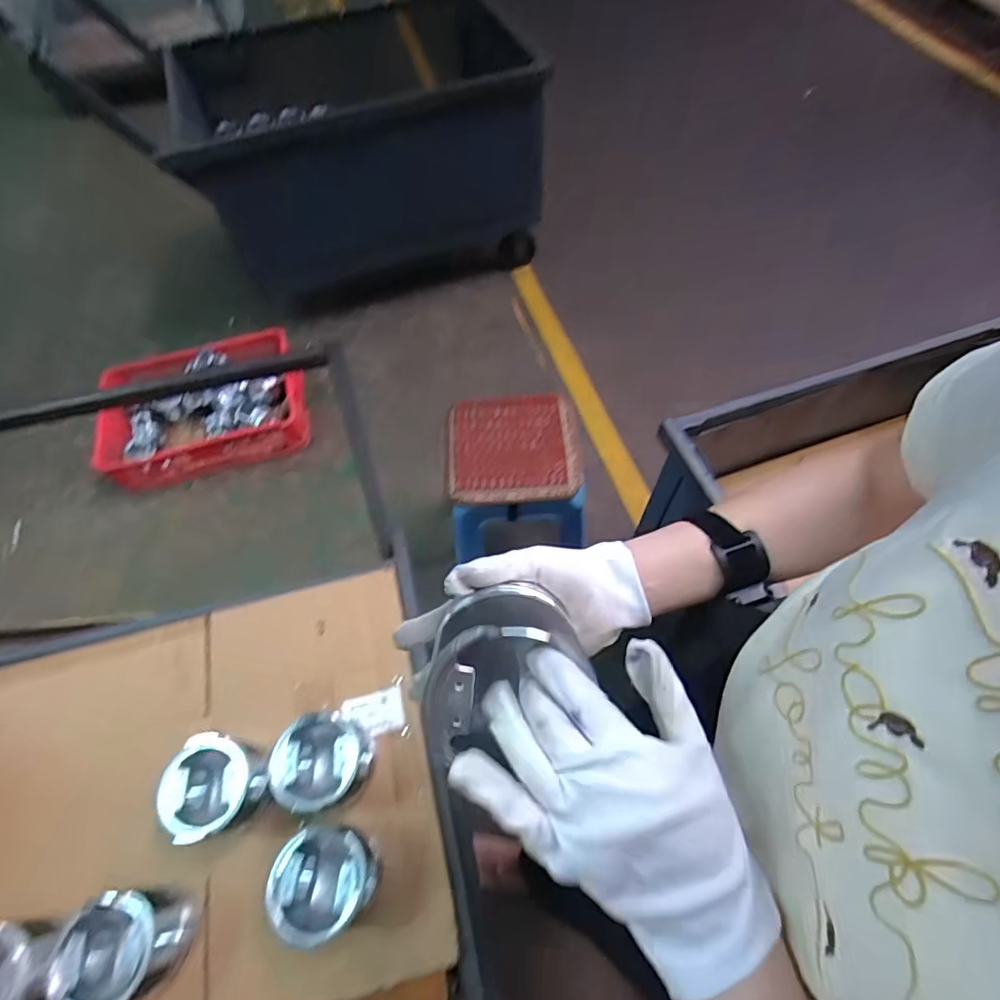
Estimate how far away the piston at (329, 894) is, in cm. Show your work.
Endpoints: (313, 824), (313, 949)
True span: about 13.7 cm
Apparent span = 949 - 824 = 125 px
Focal length: about 530 px
Depth = focal length * true span / apparent span = 530 * 13.7 / 125 = 58.1 cm
